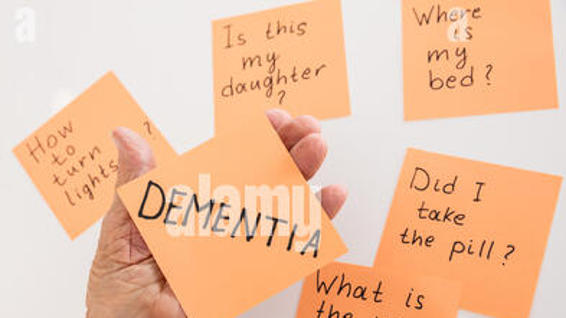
open gripper how much for the sticky note reading how to turn lights?
=> 2.8 inches.
Need the closer of the sticky note reading how to turn lights and the orange sticky note @ column 231, row 223 to the camera.
=> The orange sticky note.
width of the orange sticky note @ column 231, row 223?
=> 3.4 inches.
